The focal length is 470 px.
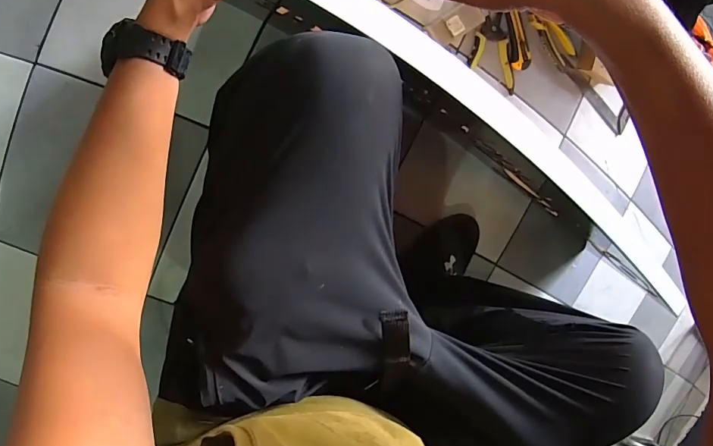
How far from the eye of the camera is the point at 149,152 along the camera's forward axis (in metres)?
0.316

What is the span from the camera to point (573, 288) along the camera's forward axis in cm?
104.7

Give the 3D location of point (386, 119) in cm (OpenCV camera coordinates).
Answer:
(2.6, -8.4, 37.4)

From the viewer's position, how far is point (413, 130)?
0.768 metres

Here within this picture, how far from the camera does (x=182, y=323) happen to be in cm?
38.2

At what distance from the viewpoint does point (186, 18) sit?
311 mm

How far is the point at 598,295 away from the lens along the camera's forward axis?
42.49 inches

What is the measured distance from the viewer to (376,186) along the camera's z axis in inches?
14.93

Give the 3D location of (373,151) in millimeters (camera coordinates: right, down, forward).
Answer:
(14, -57, 369)

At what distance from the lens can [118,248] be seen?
0.294 m

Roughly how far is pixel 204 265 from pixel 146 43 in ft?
0.603

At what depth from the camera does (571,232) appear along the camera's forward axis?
966mm

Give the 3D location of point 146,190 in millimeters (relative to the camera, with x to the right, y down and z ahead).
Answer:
(-154, -27, 319)
